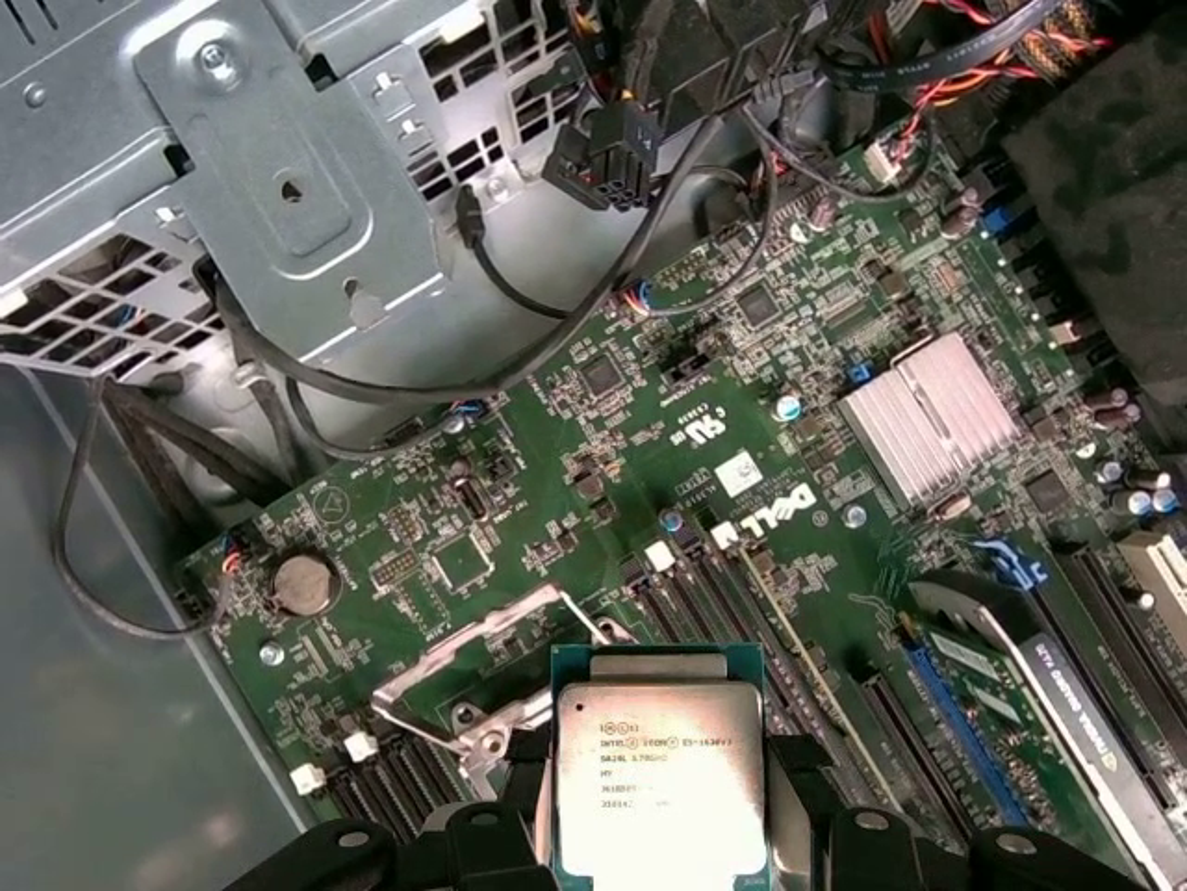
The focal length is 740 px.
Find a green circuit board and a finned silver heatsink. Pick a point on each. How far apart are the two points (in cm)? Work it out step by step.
Green circuit board: at (650, 418), depth ≈ 25.0 cm
Finned silver heatsink: at (930, 418), depth ≈ 23.9 cm
Gap in the image plane ≈ 9.1 cm
Depth gap = 25.0 − 23.9 = 1.1 cm
Total distance = √(gap in the image plane² + depth gap²) = √(9.1² + 1.1²) = 9.2 cm
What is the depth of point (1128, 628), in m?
0.238
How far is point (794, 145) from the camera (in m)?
0.243
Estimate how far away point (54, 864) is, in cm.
16.3
